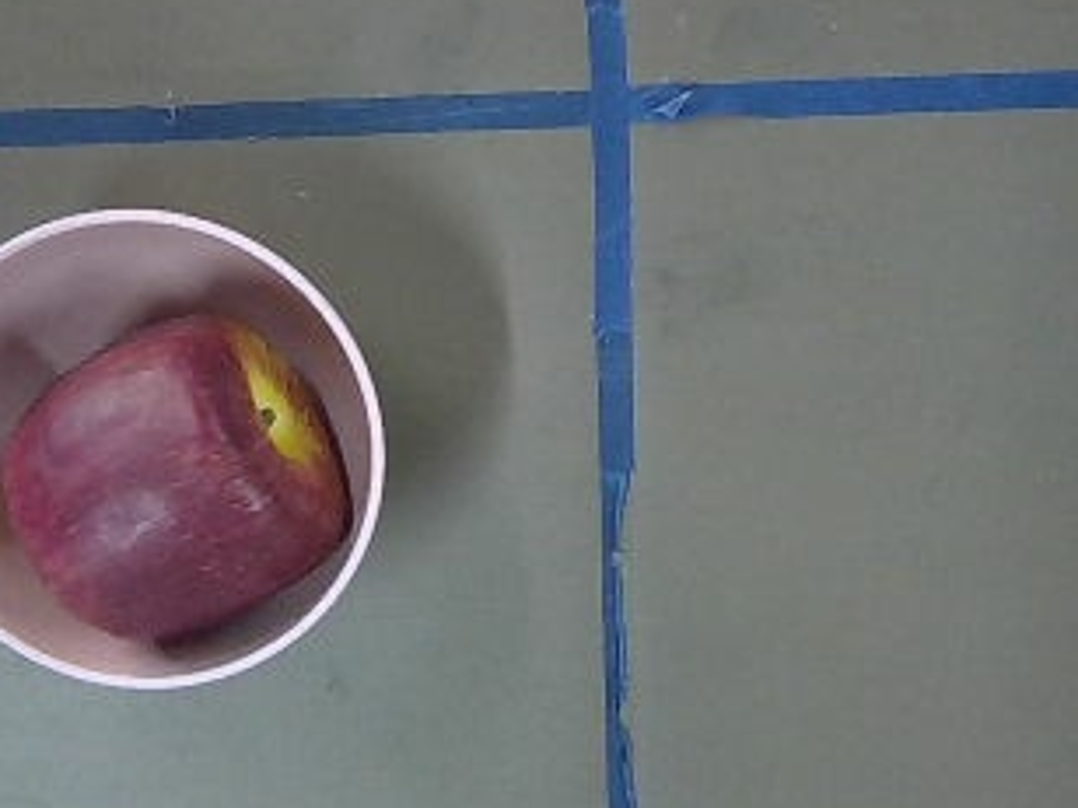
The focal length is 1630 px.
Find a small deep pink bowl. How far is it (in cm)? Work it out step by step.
Position in the image: (75, 281)
Edge pixels: (140, 211), (140, 687)
Size in pixels = 687 - 211 = 476 px
Physical size ~ 11.8 cm
Distance = focal length * physical size / size in pixels = 1630 * 11.8 / 476 = 40.4 cm
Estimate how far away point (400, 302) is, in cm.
44.5
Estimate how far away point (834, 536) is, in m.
0.452
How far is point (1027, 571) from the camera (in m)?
0.453
